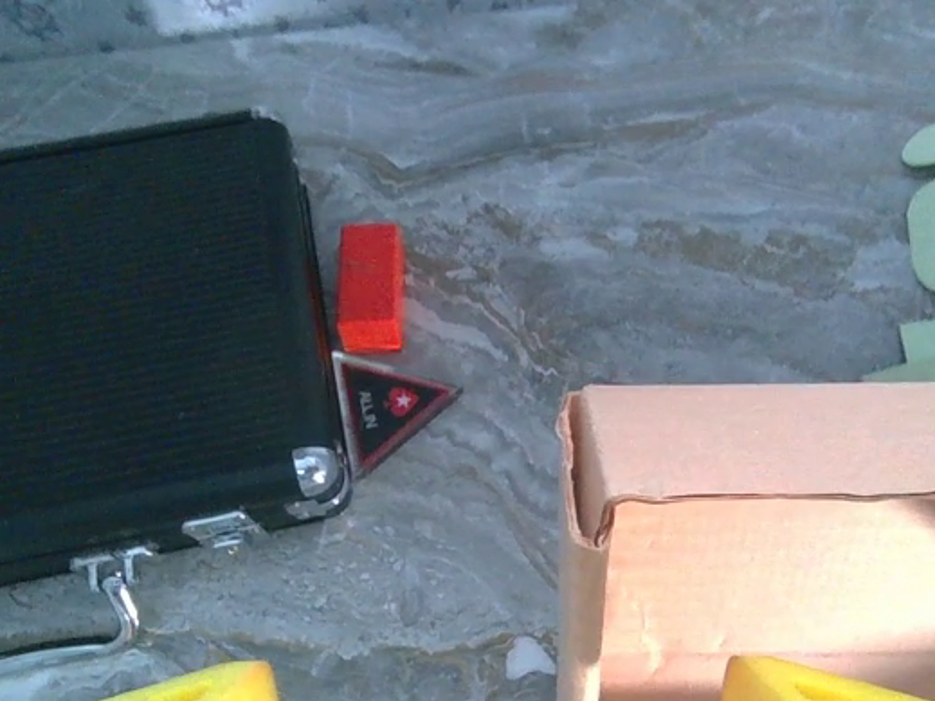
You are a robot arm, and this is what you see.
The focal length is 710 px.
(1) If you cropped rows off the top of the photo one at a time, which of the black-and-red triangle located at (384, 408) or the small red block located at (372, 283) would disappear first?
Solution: the small red block
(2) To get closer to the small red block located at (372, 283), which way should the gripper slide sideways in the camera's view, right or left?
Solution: left
